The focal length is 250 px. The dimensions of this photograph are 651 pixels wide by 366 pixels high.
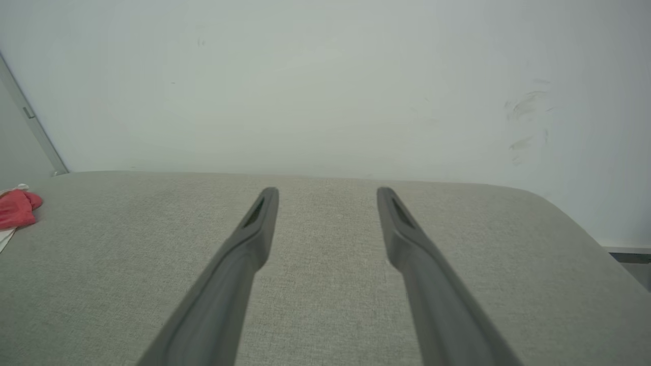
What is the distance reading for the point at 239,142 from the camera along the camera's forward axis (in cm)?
67.8

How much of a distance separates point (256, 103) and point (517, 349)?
633mm

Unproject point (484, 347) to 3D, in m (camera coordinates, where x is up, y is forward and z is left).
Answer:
(-0.035, 0.050, -0.034)

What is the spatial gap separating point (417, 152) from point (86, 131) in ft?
3.223

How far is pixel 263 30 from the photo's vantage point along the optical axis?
536 millimetres

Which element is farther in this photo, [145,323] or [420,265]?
[145,323]

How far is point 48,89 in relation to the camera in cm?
68.1

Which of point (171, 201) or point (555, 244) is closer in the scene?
point (555, 244)

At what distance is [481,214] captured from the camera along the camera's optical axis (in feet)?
1.246

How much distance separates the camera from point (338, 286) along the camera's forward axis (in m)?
0.268

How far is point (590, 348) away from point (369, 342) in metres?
0.204

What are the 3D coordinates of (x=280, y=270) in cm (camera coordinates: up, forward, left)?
(-10.4, 28.8, 4.9)

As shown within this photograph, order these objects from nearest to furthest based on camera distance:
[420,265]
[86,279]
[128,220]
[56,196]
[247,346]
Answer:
[420,265] < [247,346] < [86,279] < [128,220] < [56,196]

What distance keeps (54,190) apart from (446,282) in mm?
716

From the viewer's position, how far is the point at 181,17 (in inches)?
21.42

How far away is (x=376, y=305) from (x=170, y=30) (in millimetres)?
700

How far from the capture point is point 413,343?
0.221 m

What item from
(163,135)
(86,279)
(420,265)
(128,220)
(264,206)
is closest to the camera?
(420,265)

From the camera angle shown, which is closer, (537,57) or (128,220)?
(128,220)

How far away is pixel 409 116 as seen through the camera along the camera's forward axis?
1.905 ft

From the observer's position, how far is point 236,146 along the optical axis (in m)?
0.686

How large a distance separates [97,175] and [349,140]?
598 millimetres

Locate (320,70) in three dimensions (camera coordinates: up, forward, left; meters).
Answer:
(0.249, 0.560, 0.006)
